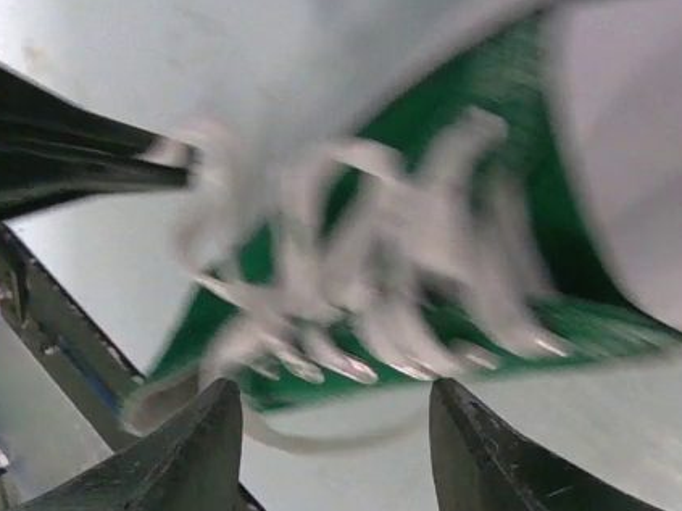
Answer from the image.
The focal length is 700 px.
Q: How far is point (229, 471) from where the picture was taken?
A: 13.3 cm
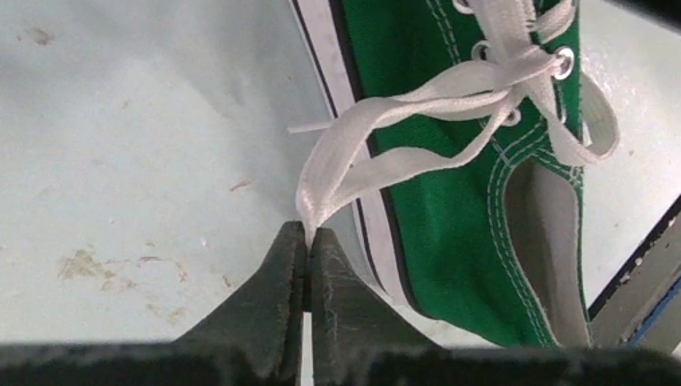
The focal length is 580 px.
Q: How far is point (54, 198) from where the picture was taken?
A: 16.8 cm
